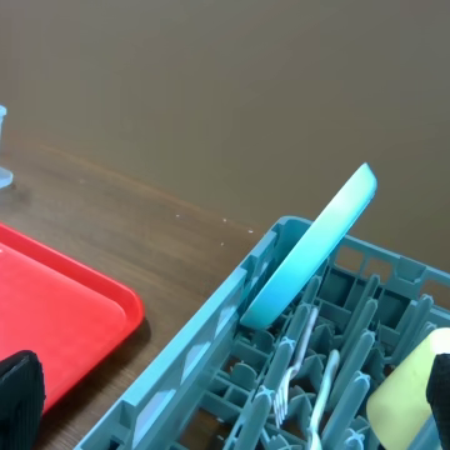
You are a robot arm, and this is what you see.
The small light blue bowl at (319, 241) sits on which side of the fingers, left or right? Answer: right
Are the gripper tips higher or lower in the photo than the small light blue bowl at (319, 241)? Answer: lower
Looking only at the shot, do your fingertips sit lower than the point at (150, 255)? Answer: yes
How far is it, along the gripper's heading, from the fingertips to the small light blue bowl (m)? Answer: 0.19 m
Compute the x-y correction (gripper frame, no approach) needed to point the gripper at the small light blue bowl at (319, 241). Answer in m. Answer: right: 0.06 m, down: 0.06 m
